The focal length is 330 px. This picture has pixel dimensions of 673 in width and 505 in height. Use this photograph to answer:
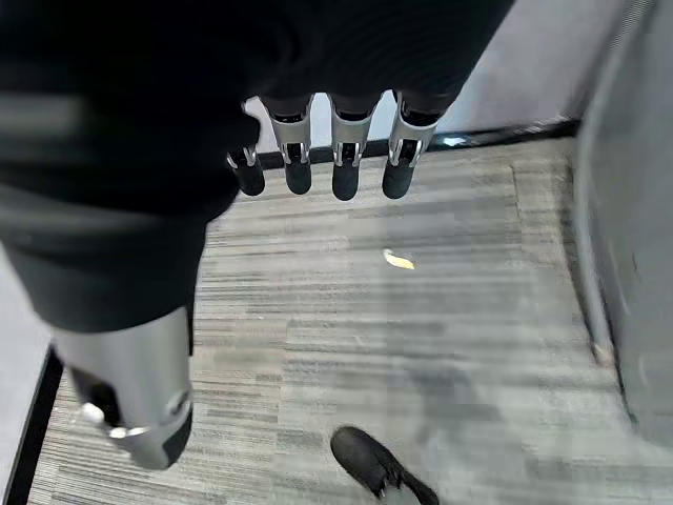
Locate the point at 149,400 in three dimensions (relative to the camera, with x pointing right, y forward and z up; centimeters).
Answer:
(-3.5, 6.9, -2.7)

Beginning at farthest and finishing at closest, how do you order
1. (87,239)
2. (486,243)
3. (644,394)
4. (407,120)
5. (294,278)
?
(294,278), (486,243), (644,394), (407,120), (87,239)

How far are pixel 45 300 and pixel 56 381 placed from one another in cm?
90.3

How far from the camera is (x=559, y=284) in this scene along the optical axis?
1.861 feet

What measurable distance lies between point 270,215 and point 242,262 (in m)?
0.133

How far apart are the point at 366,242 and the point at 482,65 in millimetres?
356

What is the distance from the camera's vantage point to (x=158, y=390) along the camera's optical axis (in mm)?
70

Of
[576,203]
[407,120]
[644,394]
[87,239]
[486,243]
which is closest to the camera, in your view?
[87,239]

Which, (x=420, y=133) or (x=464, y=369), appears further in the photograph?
(x=464, y=369)

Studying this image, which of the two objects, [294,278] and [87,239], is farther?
[294,278]

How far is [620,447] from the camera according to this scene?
18.54 inches

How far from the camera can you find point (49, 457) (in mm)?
686

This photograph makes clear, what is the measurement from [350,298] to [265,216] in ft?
0.984

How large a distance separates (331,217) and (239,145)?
26.71 inches

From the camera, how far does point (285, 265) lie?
0.728 m

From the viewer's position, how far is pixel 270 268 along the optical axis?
2.409 feet

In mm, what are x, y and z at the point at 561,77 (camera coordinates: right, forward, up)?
(396, 541, 314)

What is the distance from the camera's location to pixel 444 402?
0.551 metres

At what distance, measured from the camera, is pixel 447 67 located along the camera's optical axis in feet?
0.275

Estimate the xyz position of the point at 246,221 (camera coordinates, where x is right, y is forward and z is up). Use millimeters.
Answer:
(-178, 803, 114)

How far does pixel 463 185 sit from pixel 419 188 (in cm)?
8.7

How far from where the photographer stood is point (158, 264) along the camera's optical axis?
0.058 m

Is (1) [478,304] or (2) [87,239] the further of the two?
(1) [478,304]
